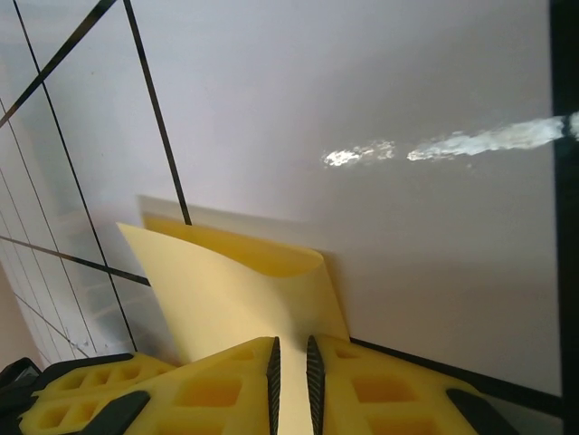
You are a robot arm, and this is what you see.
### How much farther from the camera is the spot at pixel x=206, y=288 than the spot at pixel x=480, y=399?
Roughly 59 mm.

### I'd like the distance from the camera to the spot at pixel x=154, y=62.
Roughly 101 mm.

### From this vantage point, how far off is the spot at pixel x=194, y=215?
Roughly 113 mm.

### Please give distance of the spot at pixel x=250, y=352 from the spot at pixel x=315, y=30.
Roughly 66 mm.

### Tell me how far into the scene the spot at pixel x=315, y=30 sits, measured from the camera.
Roughly 64 mm.

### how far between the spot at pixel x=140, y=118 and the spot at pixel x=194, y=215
Roughly 37 mm.

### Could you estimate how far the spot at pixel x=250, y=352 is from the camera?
Roughly 78 mm.

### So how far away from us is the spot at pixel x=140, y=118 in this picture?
Roughly 116 mm.

